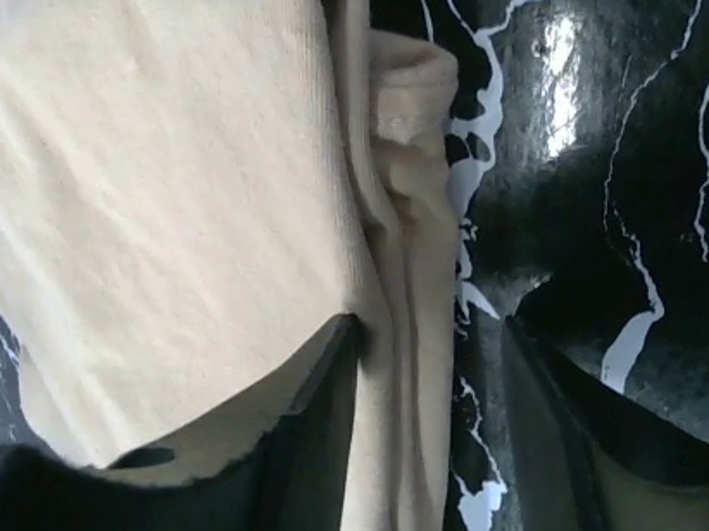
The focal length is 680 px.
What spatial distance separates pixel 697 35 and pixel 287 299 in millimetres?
102

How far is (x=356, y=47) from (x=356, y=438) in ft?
0.289

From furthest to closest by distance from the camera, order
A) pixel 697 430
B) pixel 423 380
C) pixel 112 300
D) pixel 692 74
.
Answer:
pixel 112 300
pixel 423 380
pixel 697 430
pixel 692 74

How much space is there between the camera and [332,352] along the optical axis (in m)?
0.121

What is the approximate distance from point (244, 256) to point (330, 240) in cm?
3.2

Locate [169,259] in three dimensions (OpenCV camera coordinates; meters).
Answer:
(-0.048, -0.002, 0.184)

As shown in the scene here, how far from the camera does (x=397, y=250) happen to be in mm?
138

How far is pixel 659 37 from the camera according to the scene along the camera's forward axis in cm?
10.3

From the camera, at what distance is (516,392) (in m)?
0.123

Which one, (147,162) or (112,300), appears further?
(112,300)

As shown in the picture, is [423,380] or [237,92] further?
[423,380]

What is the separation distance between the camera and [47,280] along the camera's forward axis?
0.222m

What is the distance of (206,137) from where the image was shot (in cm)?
14.9

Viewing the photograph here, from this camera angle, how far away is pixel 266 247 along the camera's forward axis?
156 mm

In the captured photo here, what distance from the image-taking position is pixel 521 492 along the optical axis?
11.8 cm

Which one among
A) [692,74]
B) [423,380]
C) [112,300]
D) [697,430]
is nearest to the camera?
[692,74]

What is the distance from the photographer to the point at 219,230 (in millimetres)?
164

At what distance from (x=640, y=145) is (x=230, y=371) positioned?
125mm

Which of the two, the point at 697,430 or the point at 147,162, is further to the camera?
the point at 147,162

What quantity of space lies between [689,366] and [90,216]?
159mm

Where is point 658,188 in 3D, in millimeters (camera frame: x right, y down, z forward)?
(54, -14, 114)

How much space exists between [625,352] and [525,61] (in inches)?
2.45

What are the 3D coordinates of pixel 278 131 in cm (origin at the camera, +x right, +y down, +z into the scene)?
(-1.4, -2.6, 13.2)
